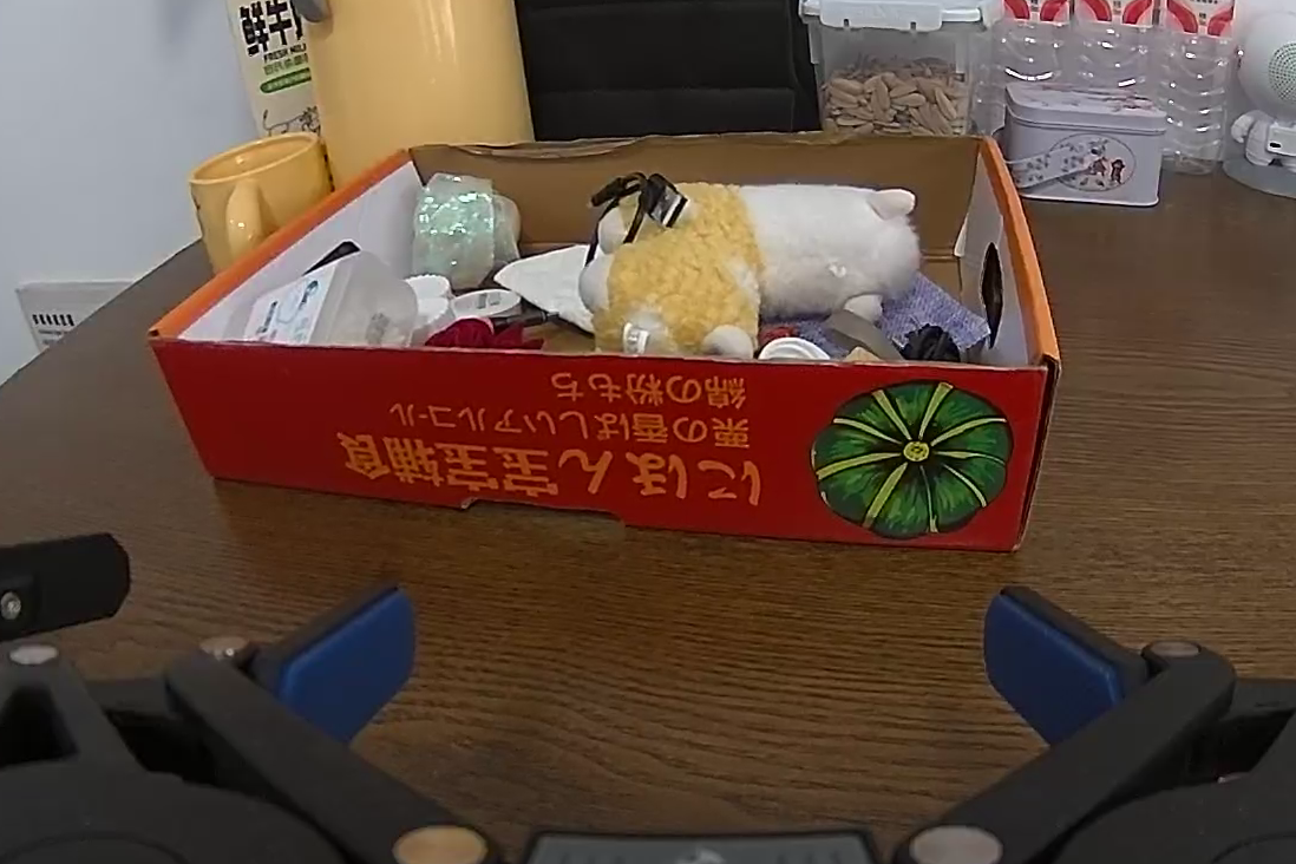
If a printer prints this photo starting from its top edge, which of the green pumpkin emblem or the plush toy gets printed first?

The plush toy.

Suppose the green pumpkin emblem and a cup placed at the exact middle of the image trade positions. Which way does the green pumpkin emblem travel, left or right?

Left.

